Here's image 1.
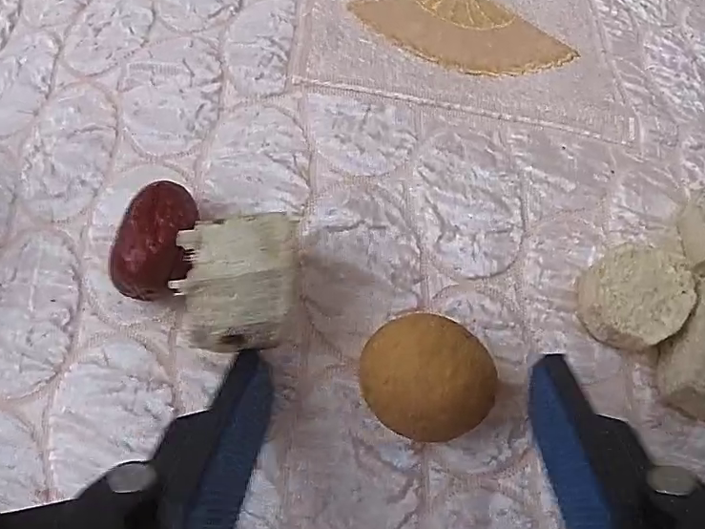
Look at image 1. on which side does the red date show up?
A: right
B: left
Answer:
B
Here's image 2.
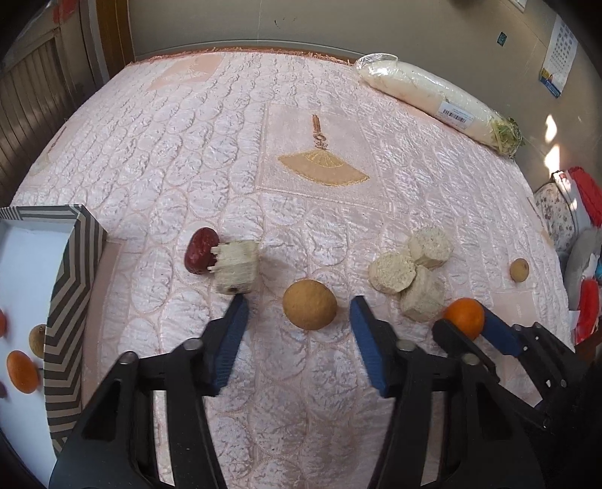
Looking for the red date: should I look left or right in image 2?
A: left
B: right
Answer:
A
